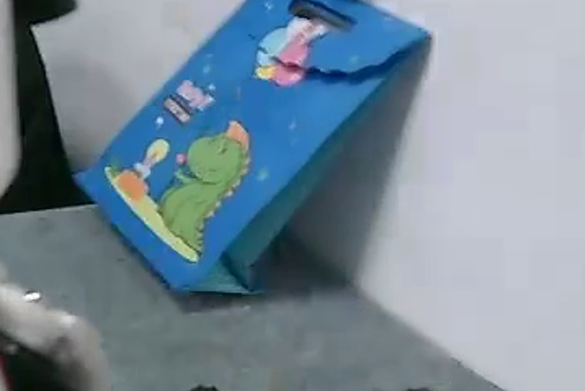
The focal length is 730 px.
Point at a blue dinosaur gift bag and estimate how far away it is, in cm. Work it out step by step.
Position in the image: (208, 172)
Edge pixels: (144, 256), (376, 9)
Size in pixels = √((376 - 144)² + (256 - 9)²) = 339 px
Physical size ≈ 26.8 cm
Distance from the camera = focal length · physical size / size in pixels = 730 · 26.8 / 339 = 57.7 cm
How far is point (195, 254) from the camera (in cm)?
54.9
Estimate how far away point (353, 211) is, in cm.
63.0
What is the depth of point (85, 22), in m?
0.987
